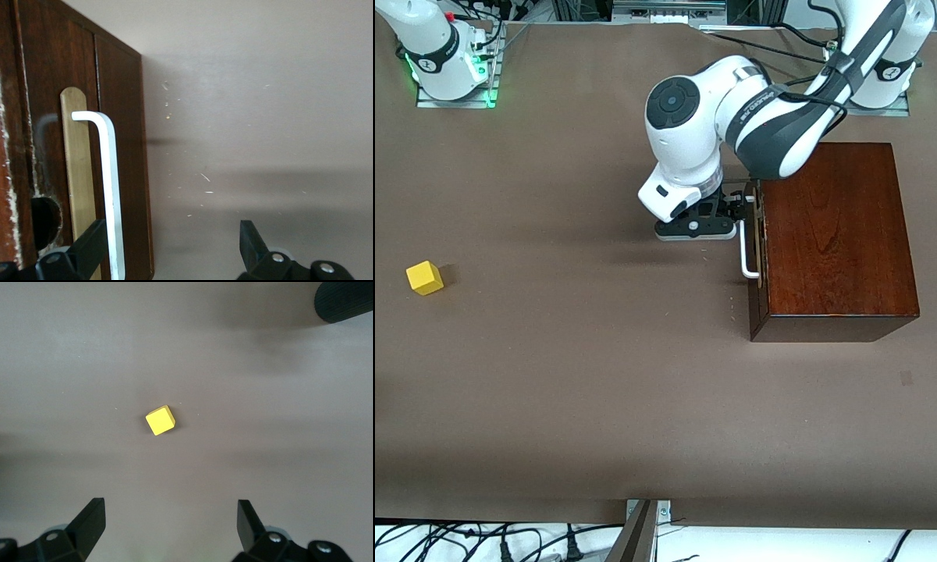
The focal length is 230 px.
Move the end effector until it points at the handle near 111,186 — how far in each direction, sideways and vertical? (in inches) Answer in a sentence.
I'd say 2.0 in to the left and 1.0 in up.

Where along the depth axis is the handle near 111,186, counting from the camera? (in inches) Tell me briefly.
Around 7.1 in.

